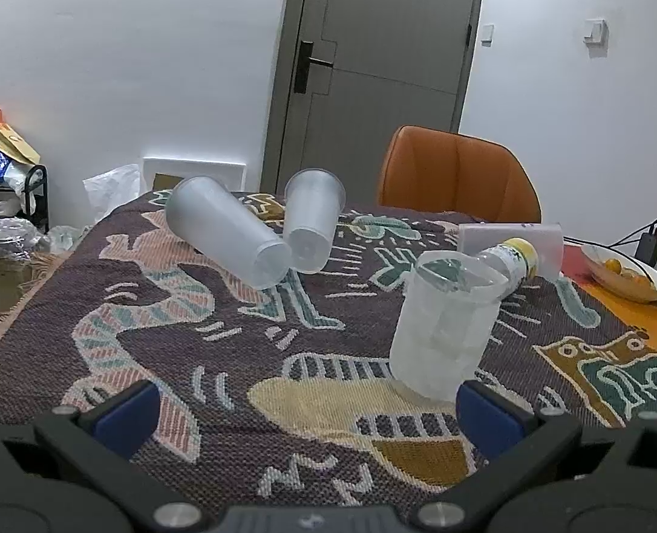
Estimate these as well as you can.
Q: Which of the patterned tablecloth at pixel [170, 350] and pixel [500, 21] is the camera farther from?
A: pixel [500, 21]
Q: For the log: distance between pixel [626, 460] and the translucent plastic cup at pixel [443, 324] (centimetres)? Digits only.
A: 23
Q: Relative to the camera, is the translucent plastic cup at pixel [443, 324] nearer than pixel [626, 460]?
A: Nope
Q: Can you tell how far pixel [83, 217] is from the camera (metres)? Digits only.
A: 1.88
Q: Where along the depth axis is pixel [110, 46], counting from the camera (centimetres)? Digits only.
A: 161
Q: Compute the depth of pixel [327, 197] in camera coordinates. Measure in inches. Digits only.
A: 23
